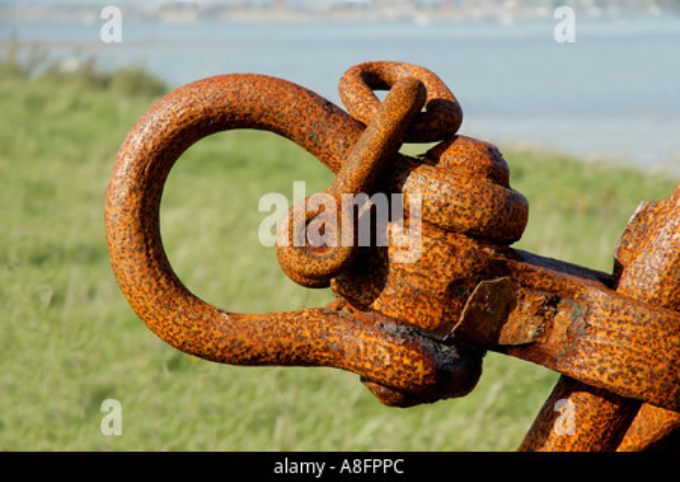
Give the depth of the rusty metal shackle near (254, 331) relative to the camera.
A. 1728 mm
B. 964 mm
B
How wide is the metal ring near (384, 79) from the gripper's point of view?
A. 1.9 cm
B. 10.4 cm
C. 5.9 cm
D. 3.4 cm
C
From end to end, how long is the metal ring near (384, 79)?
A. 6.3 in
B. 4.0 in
B
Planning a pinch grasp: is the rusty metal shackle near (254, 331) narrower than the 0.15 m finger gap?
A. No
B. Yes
A
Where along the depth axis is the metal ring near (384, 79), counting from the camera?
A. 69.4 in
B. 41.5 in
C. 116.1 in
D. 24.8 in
B
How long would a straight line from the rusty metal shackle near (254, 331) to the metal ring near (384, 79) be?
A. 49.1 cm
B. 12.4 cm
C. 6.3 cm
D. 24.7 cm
D
